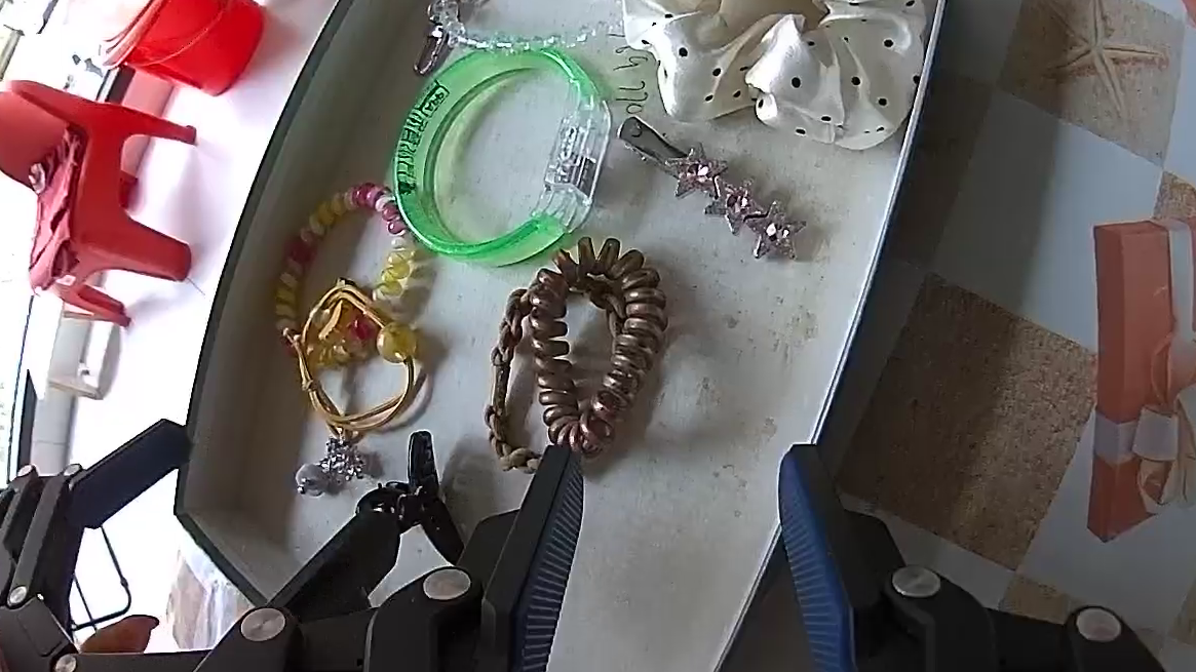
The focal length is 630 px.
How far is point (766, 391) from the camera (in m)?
0.175
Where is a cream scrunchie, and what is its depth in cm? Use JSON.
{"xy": [747, 1], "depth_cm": 17.1}
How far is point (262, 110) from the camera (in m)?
1.078
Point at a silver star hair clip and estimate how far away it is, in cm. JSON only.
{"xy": [696, 172], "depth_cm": 17.8}
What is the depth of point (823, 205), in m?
0.178
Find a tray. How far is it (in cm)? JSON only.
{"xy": [680, 535], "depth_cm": 17.4}
